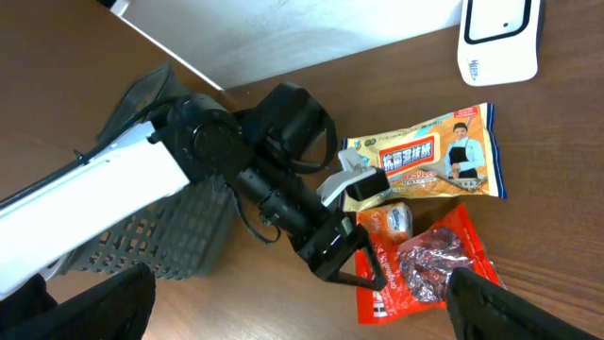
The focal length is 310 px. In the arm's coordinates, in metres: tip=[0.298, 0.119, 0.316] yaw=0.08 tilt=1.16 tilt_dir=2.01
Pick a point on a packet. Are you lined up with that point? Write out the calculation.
Packet: pixel (437, 156)
Going straight down, the gripper lands: below the picture
Gap right in the picture ≈ 0.001 m
Gap up in the picture ≈ 0.223 m
Picture right, in the arm's axes = (cos(yaw), sin(yaw)) = (cos(0.08), sin(0.08)) = (0.997, 0.080)
Picture up, in the arm's axes = (-sin(yaw), cos(yaw)) = (-0.080, 0.997)
Move = gap right × picture right + gap up × picture up = 0.001 × (0.997, 0.080) + 0.223 × (-0.080, 0.997) = (-0.017, 0.222) m
Goal = tip + move = (0.298, 0.119) + (-0.017, 0.222) = (0.281, 0.341) m
Distance to move = √((-0.017)² + 0.222²) = 0.223 m
Lined up (within 0.02 m)? 0.223 ≥ 0.02, so no
